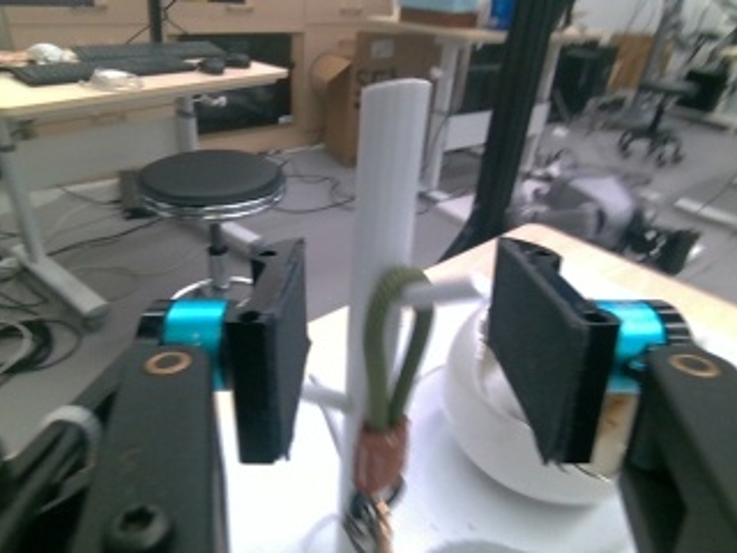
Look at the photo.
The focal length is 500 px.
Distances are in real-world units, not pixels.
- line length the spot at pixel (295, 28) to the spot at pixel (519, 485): 259.8 centimetres
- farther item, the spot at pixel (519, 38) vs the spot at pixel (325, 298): The spot at pixel (325, 298)
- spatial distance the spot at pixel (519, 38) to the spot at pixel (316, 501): 120.5 centimetres
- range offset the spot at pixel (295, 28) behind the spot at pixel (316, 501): 215.4 centimetres
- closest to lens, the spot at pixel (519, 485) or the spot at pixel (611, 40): The spot at pixel (519, 485)
